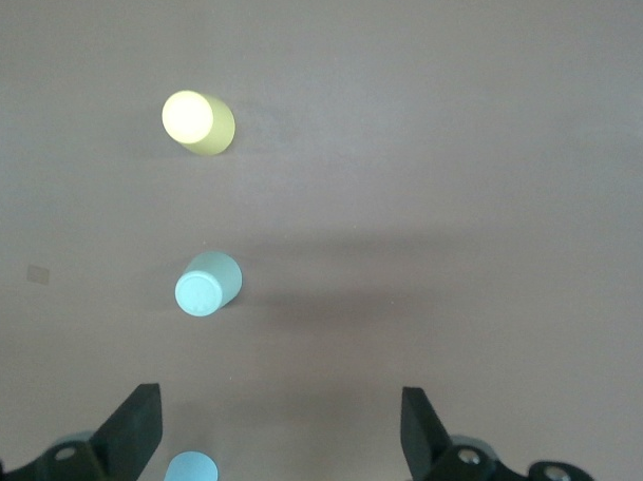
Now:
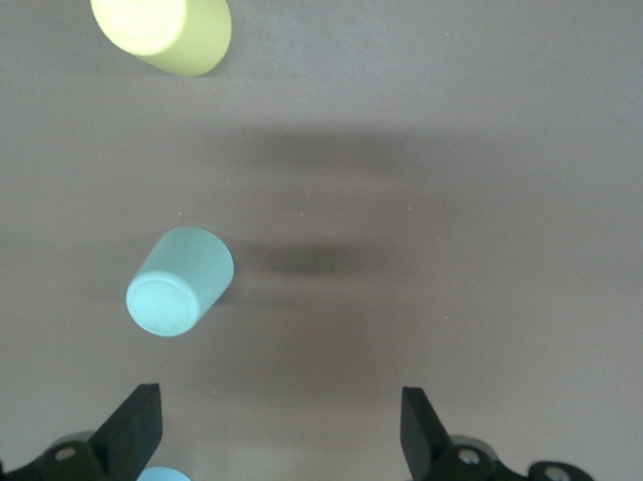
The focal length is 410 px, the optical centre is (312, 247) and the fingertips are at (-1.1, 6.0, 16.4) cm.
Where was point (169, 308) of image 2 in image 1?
[203, 294]
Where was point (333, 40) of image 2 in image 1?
[295, 129]
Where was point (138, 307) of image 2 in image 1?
[183, 294]
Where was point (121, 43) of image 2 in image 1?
[177, 137]
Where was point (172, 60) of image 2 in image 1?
[201, 146]
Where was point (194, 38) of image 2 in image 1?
[215, 134]
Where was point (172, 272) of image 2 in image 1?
[205, 271]
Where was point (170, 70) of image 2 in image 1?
[199, 152]
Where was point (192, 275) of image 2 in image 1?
[218, 275]
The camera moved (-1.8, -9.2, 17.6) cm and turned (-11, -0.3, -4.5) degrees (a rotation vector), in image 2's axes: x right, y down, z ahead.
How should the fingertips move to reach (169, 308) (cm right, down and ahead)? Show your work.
In image 1: (203, 294)
Lens distortion: small
With the camera's turn undone = (203, 294) rotated by (11, 0.3, 4.5) degrees = (205, 206)
Shift in y = 206 − 308 = -102 px
Pixels from centre = 206 − 247 = -41 px
Depth = (focal length × move down − pixels from centre × move ahead) / shift = (410 × (-9.2) − (-41) × 17.6) / (-102) = (-3772 − (-721.6)) / (-102) = -3050.4 / (-102) = 29.9 cm
Right of the camera = (x − centre x) × depth / focal length = (169 − 312) × 29.9 / 410 = -10.4 cm
Down from the camera = (y − centre y) × depth / focal length = (308 − 247) × 29.9 / 410 = 4.4 cm
From the fingertips = (right, down, depth) − fingertips = (-10.4, 4.4, 29.9) − (-1.1, 6.0, 16.4) = (-9.3, -1.6, 13.5) cm
Between the fingers? no
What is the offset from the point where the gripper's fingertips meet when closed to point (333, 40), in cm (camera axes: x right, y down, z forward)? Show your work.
In image 1: (295, 129)
Lens distortion: small, but the shift is too small to rely on once the turn is undone
Depth by eye ≈ 31.2 cm
Right of the camera = (x − centre x) × depth / focal length = (333 − 312) × 31.2 / 410 = 1.6 cm
Down from the camera = (y − centre y) × depth / focal length = (40 − 247) × 31.2 / 410 = -15.8 cm
From the fingertips = (right, down, depth) − fingertips = (1.6, -15.8, 31.2) − (-1.1, 6.0, 16.4) = (2.7, -21.8, 14.8) cm
Between the fingers? no
